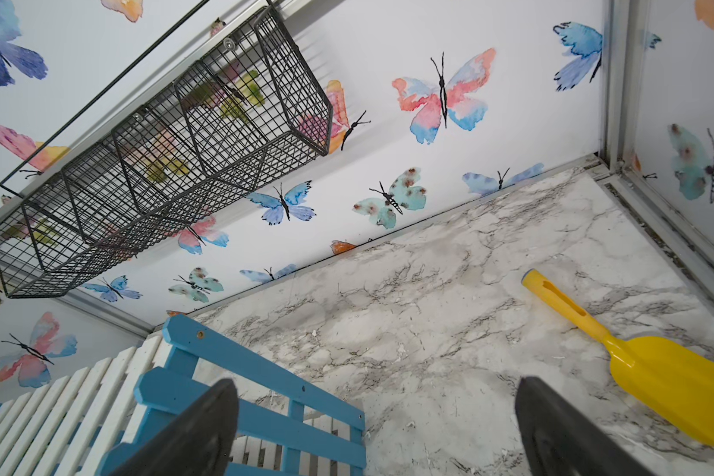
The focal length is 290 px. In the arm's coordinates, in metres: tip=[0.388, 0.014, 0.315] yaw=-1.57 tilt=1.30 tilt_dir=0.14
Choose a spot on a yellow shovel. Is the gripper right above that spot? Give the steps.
Yellow shovel: pixel (700, 395)
Where the gripper would land: below the image
Offset right in the image ≈ 0.184 m
Offset up in the image ≈ 0.060 m
Image right, in the arm's axes = (cos(yaw), sin(yaw)) = (cos(-1.57), sin(-1.57)) = (0.001, -1.000)
Image up, in the arm's axes = (-sin(yaw), cos(yaw)) = (1.000, 0.001)
Move = offset right × image right + offset up × image up = 0.184 × (0.001, -1.000) + 0.060 × (1.000, 0.001) = (0.060, -0.184) m
Goal = tip + move = (0.388, 0.014) + (0.060, -0.184) = (0.448, -0.170) m
Length of the move = √(0.060² + (-0.184)²) = 0.194 m
Lined up (within 0.02 m)? 0.194 ≥ 0.02, so no
